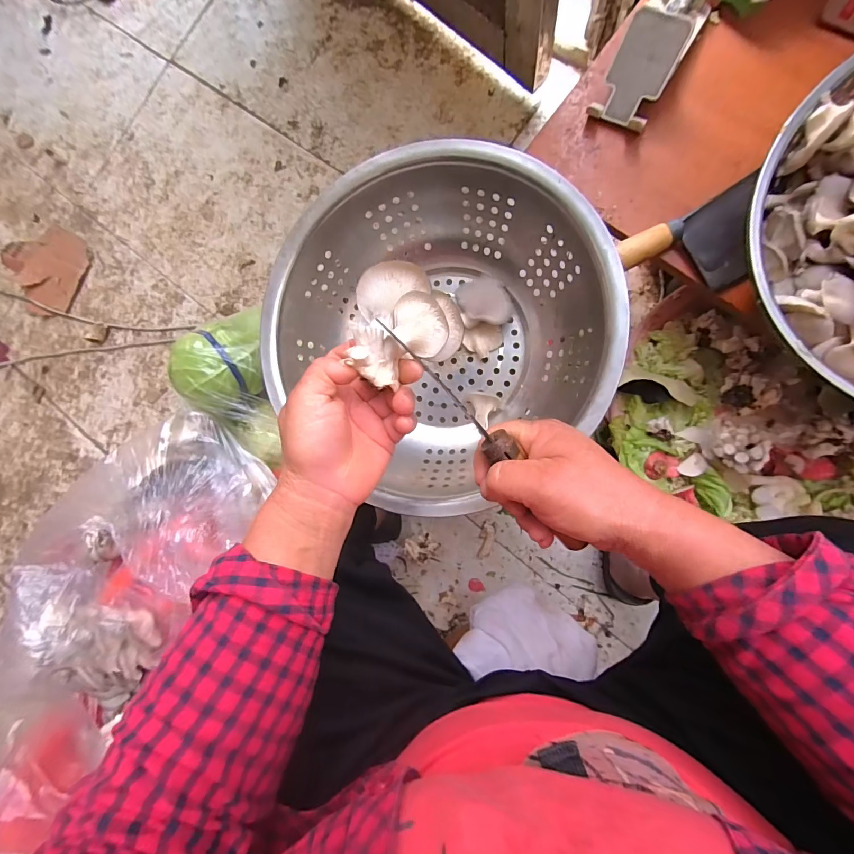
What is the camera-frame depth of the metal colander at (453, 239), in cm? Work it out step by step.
Edge pixels: (444, 139), (444, 516)
Physical size parallel to the image plane: about 42.5 cm
Size in the image = 516 - 139 = 377 px
Focal length: about 390 px
Depth = focal length * physical size / size in the image = 390 * 42.5 / 377 = 44.0 cm
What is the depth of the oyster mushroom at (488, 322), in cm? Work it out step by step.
Edge pixels: (484, 275), (484, 358)
Physical size parallel to the image plane: about 10.1 cm
Size in the image = 358 - 275 = 83 px
Depth = focal length * physical size / size in the image = 390 * 10.1 / 83 = 47.5 cm
